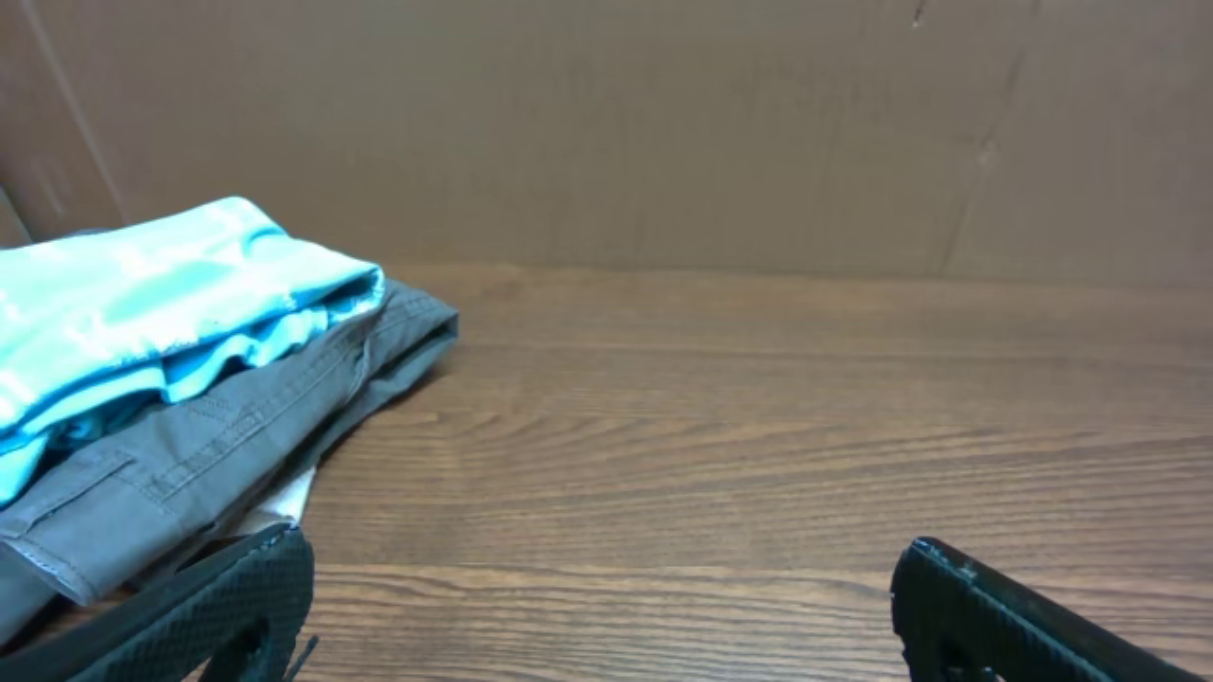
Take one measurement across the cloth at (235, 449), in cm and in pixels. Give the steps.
Actual size ≈ 5.5 cm
Edge pixels: (204, 394), (259, 492)
Size in pixels = √((259 − 204)² + (492 − 394)²) = 112 px
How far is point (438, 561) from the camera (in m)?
0.299
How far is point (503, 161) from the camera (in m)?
0.559
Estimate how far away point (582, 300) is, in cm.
55.2
